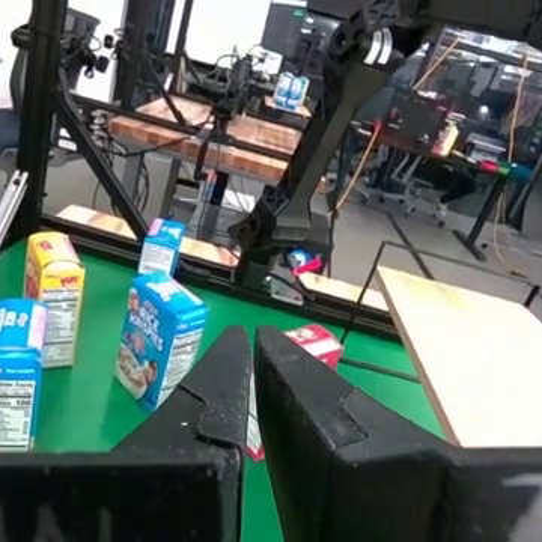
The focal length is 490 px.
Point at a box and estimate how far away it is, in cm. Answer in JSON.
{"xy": [164, 321], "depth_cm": 45.4}
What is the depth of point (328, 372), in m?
0.080
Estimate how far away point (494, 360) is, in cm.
45.9
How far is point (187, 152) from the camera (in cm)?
176.5
